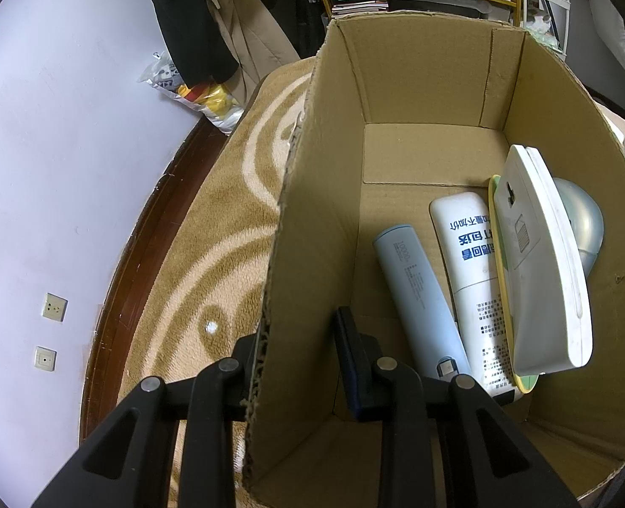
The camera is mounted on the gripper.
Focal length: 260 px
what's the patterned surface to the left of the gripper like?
it's a soft-looking tan and brown fabric with cream swirls.
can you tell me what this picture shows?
a black two-fingered gripper is straddling the side of an open cardboard box that holds a light-blue item, a white tube-shaped item with printed text and a few other things.
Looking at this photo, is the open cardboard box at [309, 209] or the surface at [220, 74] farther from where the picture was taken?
I think the surface at [220, 74].
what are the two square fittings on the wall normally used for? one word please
power
